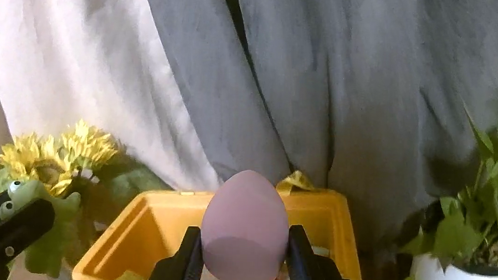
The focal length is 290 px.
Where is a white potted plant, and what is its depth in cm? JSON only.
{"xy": [473, 241], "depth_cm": 16.7}
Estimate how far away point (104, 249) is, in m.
0.30
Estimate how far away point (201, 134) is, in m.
0.46
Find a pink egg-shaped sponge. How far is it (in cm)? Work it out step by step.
Position in the image: (245, 220)
Opposite edges: (201, 226), (288, 231)
Size in the image = sqrt((288 - 201)^2 + (231 - 226)^2) = 87 px
Actual size ≈ 3.3 cm
Distance from the camera = focal length * actual size / size in the image = 290 * 3.3 / 87 = 11.0 cm
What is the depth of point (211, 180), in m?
0.47
